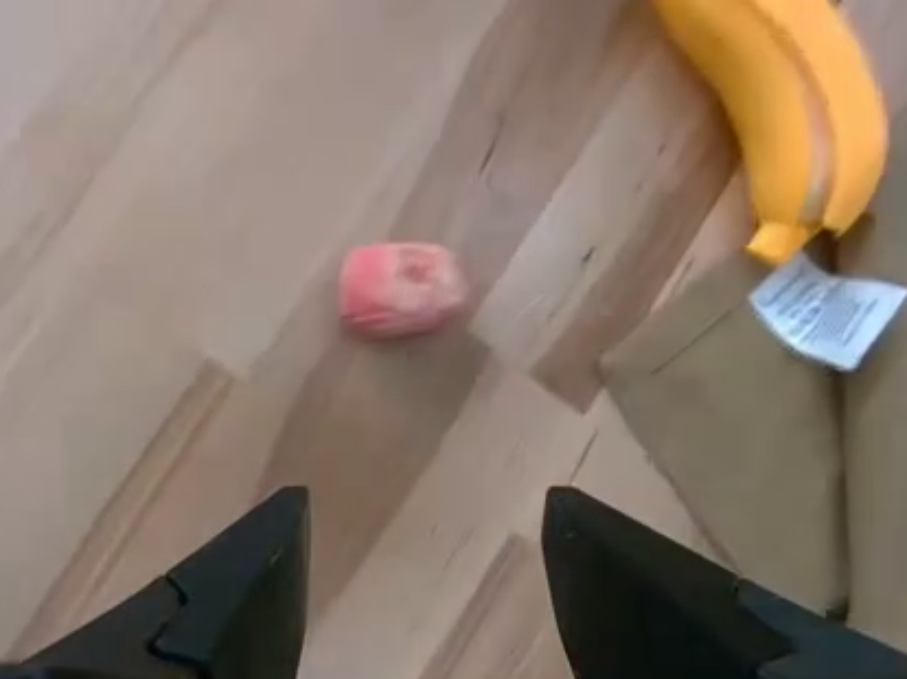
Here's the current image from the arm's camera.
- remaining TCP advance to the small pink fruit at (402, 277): 8.5cm
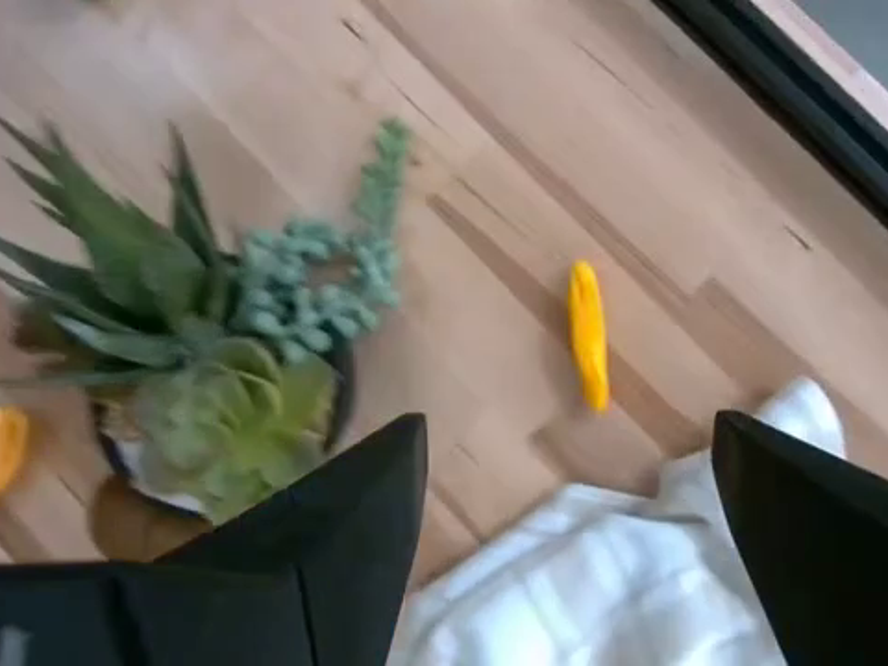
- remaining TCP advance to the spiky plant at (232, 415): 8.5cm
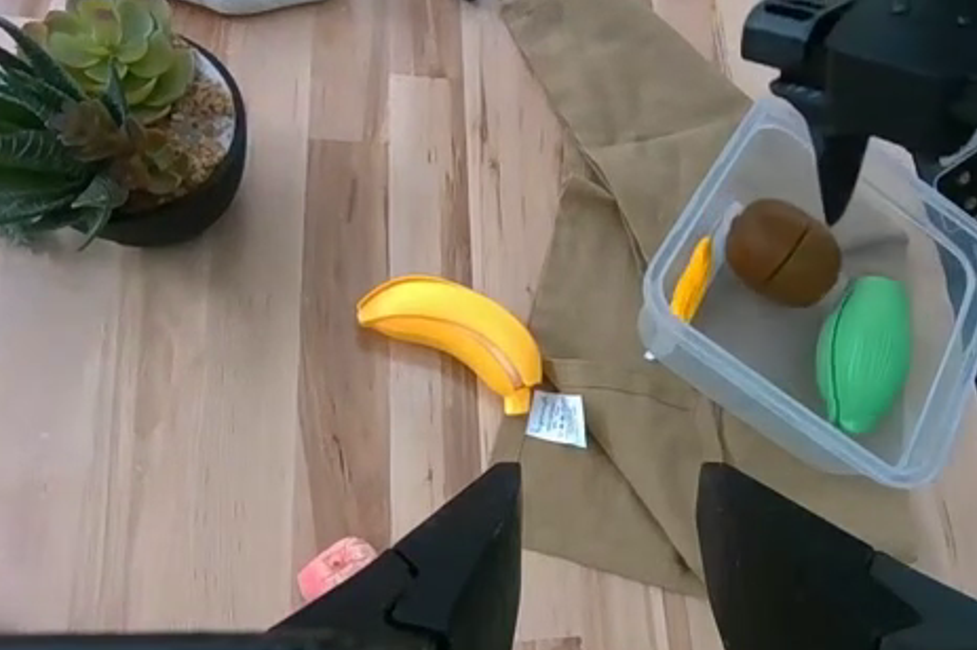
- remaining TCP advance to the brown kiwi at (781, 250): 29.1cm
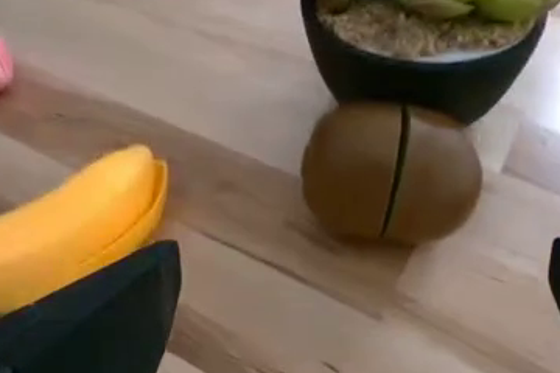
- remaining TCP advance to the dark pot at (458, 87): 9.0cm
